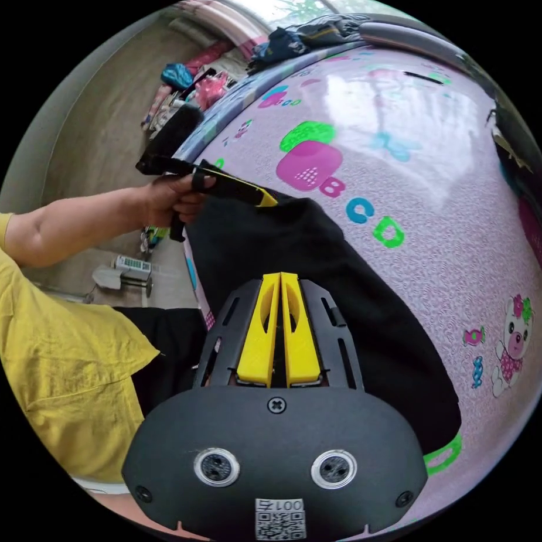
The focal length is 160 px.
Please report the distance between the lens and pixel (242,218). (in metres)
About 0.328 metres
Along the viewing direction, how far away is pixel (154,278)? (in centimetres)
About 280.9 centimetres
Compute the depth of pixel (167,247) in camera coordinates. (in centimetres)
About 259.8 centimetres
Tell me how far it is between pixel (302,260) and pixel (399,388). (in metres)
About 0.215 metres
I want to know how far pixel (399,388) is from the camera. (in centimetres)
About 12.4 centimetres
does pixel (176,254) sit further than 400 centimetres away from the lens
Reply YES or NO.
NO
